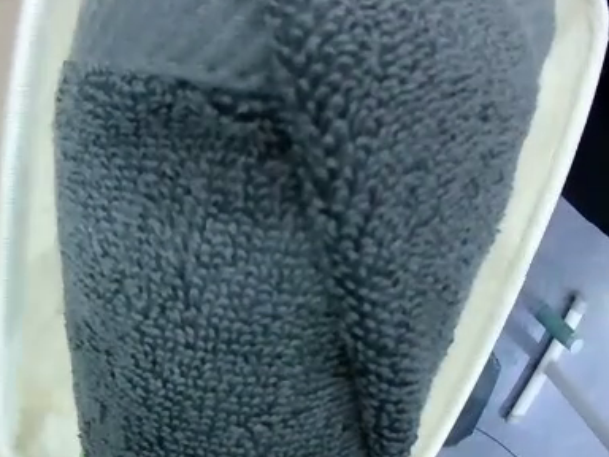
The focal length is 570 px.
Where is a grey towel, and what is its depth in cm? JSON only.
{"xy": [300, 86], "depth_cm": 6.5}
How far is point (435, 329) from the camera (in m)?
0.083
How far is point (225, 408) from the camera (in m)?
0.084
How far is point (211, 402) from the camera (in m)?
0.084
